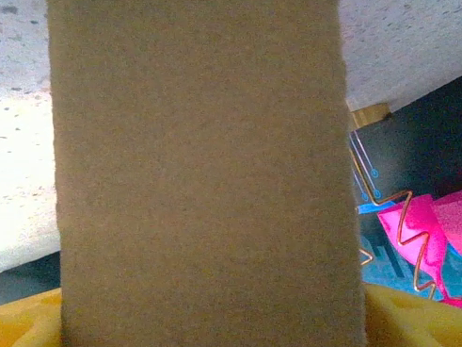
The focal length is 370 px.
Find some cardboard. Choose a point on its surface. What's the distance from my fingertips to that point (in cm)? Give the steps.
Where the fingertips would meet: at (229, 301), depth ~ 9.3 cm
Cardboard: at (211, 279), depth ~ 6.3 cm
Forward = object depth - fingertip depth = 6.3 - 9.3 = -3.0 cm
Right of the fingertips ~ -0.4 cm
Down from the fingertips ~ -1.5 cm
Distance = sqrt(forward**2 + right**2 + down**2) = sqrt((-3.0)**2 + (-0.4)**2 + (-1.5)**2) = 3.4 cm
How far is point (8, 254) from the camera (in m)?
0.47
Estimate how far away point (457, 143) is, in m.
0.52
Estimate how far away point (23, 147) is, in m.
0.15
